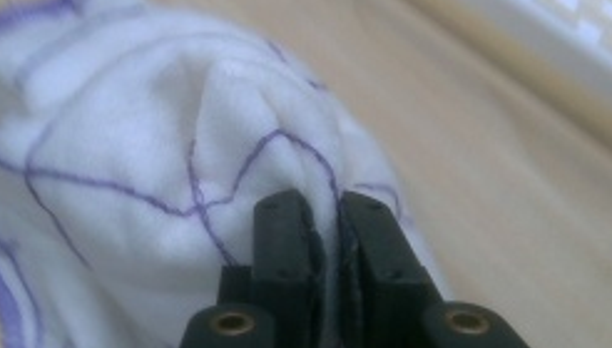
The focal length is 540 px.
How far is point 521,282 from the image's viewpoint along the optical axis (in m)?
0.176

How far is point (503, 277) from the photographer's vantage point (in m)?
0.176

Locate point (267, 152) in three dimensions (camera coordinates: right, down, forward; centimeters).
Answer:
(-0.8, -0.4, 10.6)

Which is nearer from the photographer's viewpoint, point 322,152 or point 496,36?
point 322,152

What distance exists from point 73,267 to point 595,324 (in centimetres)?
15.5

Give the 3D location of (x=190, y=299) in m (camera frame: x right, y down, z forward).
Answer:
(-0.023, 0.025, 0.107)

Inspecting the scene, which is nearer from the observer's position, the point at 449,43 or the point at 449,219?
the point at 449,219

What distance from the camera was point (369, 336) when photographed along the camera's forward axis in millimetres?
74

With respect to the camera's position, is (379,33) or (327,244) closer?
(327,244)

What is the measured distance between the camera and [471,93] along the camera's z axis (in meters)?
0.215

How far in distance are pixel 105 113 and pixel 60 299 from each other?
53mm

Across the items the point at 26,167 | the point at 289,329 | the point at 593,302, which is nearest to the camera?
the point at 289,329

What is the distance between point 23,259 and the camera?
0.153 meters

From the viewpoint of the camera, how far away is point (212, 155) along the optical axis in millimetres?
108

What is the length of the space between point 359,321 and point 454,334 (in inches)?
0.60

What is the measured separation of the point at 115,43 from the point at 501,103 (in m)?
0.142

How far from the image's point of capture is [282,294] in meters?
0.073

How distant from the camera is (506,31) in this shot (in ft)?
0.711

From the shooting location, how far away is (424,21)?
23.3 centimetres

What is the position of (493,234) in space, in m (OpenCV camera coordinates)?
(0.062, 0.020, 0.183)

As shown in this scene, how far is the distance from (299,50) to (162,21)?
0.223ft

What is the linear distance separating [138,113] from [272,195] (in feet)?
0.130

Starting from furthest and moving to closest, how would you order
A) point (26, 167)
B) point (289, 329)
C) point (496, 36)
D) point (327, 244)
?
point (496, 36) → point (26, 167) → point (327, 244) → point (289, 329)
